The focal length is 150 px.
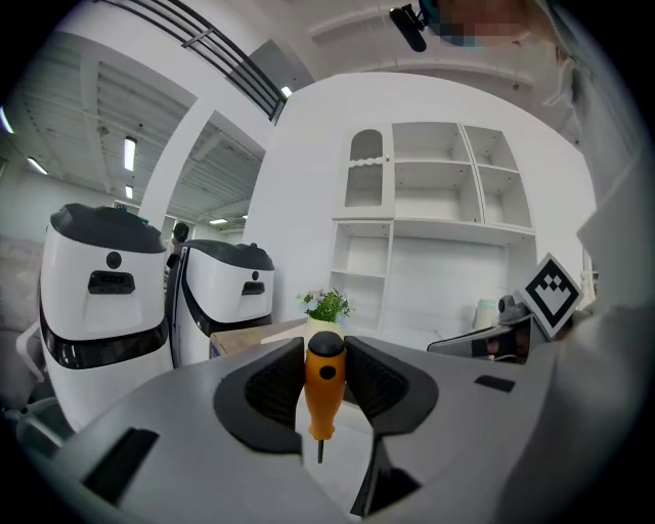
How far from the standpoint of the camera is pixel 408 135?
0.728 m

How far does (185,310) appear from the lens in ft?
1.959

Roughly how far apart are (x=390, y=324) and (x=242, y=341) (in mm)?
738

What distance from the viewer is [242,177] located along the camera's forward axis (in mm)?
2621

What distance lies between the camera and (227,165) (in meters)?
2.217

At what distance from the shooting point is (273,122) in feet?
5.549

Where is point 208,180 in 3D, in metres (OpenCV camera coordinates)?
(-2.577, -1.801, 2.684)

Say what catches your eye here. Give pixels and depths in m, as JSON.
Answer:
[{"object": "screwdriver", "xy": [325, 387], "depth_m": 0.092}]

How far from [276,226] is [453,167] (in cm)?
127.7

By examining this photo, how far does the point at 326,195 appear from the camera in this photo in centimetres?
106.9

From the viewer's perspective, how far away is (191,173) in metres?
2.353

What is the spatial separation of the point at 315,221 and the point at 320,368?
3.475 feet

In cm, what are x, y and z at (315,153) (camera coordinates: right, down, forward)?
(-8.6, -96.5, 119.3)

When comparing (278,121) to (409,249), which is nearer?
(409,249)

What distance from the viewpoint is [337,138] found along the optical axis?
1.108 m

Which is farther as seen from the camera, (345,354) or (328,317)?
(328,317)

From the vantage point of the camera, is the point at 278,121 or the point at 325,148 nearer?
the point at 325,148

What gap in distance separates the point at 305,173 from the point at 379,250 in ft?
2.977
